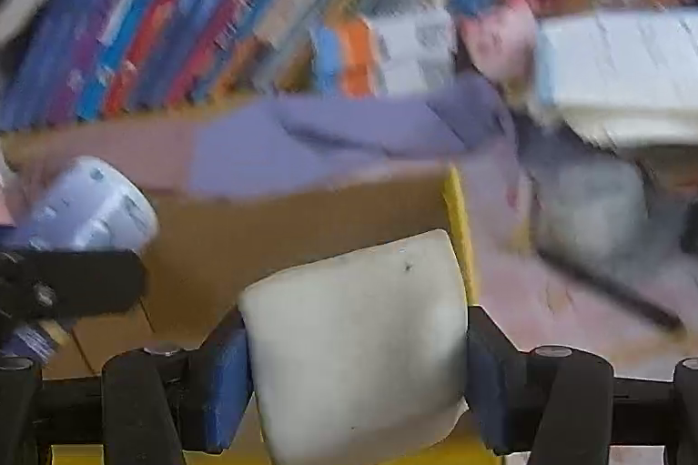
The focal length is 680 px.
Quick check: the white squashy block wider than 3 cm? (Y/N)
Y
